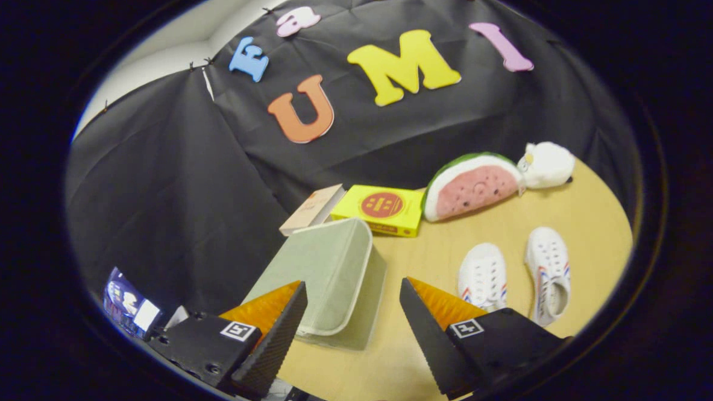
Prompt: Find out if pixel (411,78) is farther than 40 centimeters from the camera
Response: yes

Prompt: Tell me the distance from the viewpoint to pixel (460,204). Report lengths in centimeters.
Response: approx. 43.3 centimeters

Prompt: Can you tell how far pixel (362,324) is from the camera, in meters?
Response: approx. 0.267 meters

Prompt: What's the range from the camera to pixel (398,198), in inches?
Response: approx. 21.3 inches

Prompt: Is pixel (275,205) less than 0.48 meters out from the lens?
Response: no

